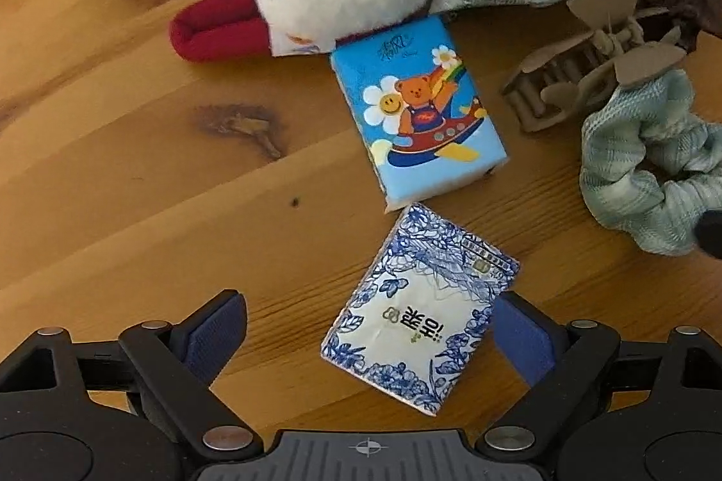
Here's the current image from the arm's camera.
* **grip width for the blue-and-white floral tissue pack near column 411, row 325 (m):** 0.044
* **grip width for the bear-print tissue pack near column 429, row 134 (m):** 0.044
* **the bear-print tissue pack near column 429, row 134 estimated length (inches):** 2.4
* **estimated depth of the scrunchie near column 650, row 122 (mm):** 157
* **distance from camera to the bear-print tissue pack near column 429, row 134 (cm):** 15.9
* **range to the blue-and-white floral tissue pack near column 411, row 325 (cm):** 15.0
